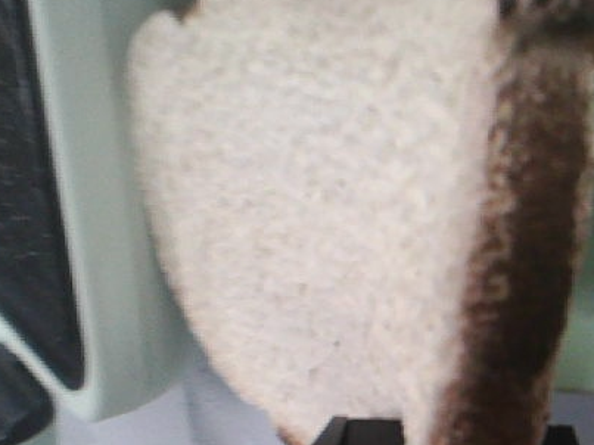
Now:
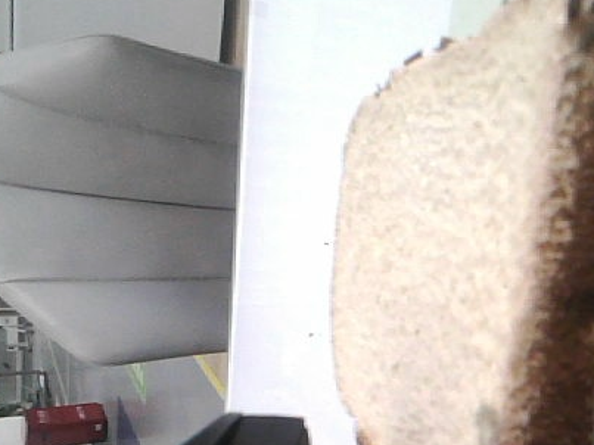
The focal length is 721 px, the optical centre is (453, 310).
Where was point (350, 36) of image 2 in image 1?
out of view
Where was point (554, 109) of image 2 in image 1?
moved
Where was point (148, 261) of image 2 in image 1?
out of view
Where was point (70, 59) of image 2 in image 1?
out of view
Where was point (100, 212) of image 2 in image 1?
out of view
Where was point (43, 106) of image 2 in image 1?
out of view
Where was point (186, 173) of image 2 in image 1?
out of view
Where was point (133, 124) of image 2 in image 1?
out of view
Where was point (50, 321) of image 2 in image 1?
out of view
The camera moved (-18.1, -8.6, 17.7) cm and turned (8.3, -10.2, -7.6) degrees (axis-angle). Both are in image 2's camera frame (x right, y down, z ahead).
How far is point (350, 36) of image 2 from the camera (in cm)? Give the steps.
Match in image 1: out of view, so can't triangulate
Estimated depth ≈ 37.5 cm
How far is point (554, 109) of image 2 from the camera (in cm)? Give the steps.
Match in image 1: it moved, so can't triangulate
Estimated depth ≈ 8.6 cm
